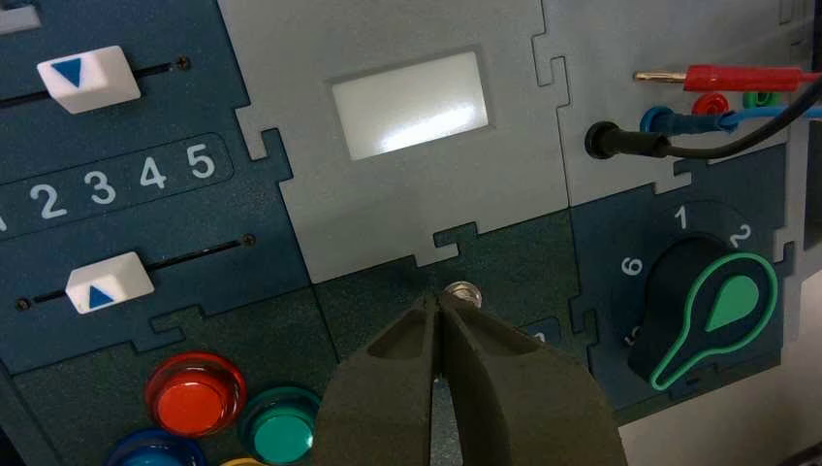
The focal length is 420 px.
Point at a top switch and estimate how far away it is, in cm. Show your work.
Position in the image: (86, 78)
Opposite edges: (82, 53), (95, 108)
Span in pixels = √((95 − 82)² + (108 − 53)²) = 57 px
Real span ≈ 1.5 cm
Distance from the camera = focal length × real span ÷ span in pixels = 420 × 1.5 ÷ 57 = 11.1 cm
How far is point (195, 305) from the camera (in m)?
0.141
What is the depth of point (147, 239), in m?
0.132
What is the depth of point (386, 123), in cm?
13.9
